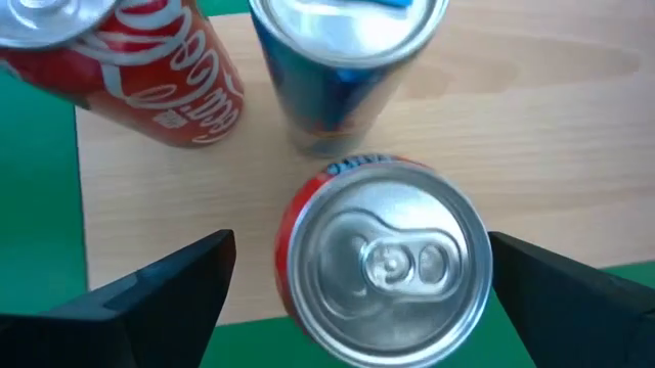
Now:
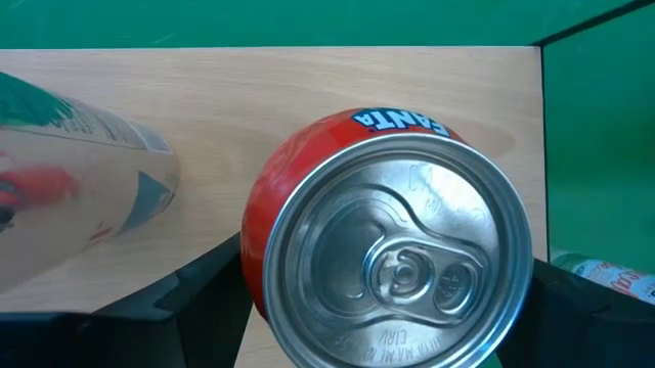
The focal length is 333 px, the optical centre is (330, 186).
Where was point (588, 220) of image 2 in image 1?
out of view
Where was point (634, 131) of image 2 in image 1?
out of view
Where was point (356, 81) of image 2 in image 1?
[487, 23]
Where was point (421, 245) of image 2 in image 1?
moved
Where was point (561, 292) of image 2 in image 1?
on the gripper
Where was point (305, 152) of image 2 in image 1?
moved
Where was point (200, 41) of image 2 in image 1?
hidden
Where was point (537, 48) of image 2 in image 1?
out of view
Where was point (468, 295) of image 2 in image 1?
moved
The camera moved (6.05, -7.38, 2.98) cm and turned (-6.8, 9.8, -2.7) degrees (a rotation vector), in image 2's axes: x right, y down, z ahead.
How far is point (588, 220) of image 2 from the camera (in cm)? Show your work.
In image 1: out of view, so can't triangulate
Depth ≈ 29.0 cm
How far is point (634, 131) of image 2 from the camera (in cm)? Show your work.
In image 1: out of view, so can't triangulate
Depth ≈ 29.5 cm
